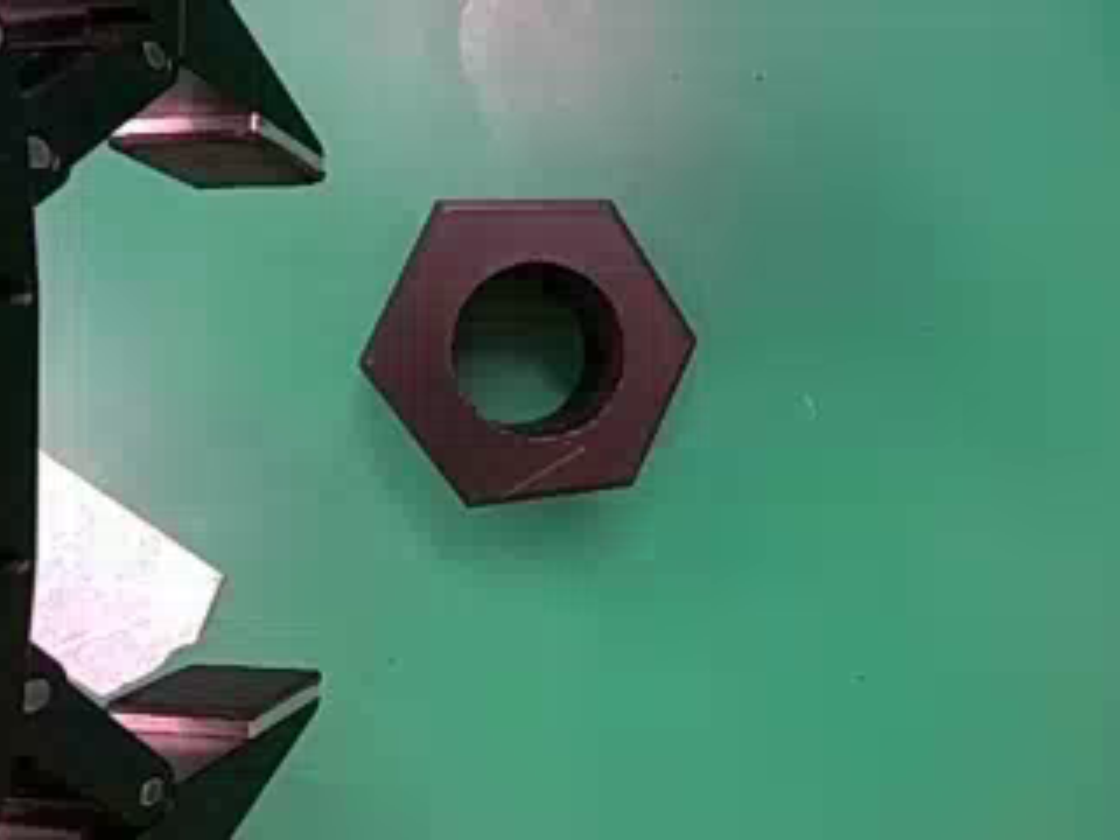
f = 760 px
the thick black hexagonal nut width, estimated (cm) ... 8.4
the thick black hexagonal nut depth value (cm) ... 22.5
